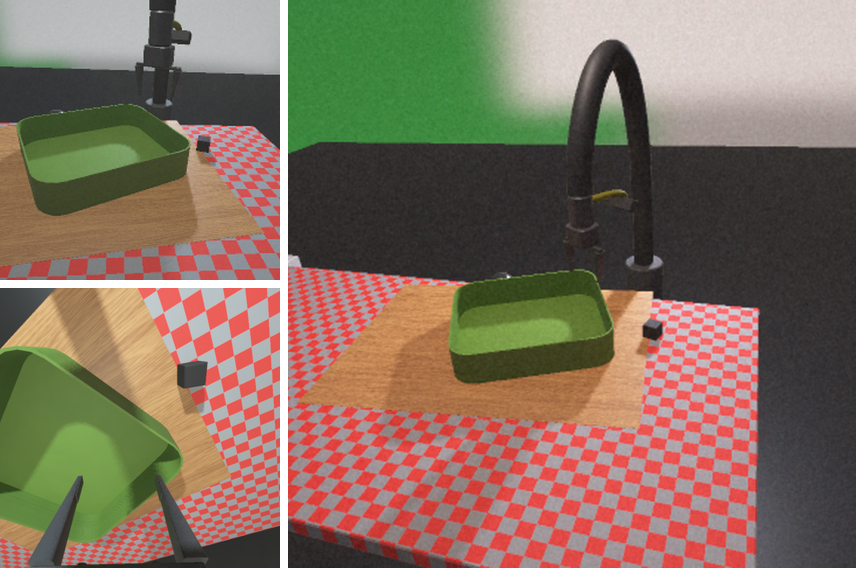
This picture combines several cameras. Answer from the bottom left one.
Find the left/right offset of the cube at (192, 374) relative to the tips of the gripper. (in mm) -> 96 millimetres to the right
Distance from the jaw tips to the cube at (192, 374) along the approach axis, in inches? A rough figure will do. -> ~4 inches
